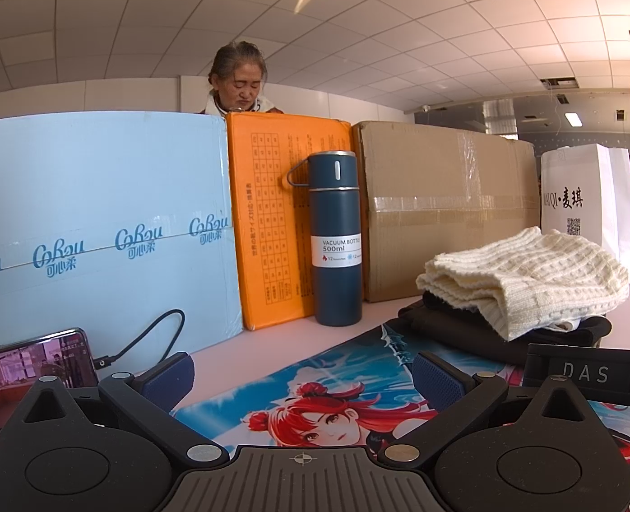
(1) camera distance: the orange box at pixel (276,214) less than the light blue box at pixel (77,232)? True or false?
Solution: False.
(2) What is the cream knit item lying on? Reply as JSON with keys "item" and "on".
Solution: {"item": "cream knit item", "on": "black cloth"}
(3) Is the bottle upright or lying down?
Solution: The bottle is standing upright.
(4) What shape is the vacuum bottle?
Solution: A tall cylinder
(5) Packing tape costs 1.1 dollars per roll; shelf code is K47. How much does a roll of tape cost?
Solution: A roll of packing tape costs 1.1 dollars.
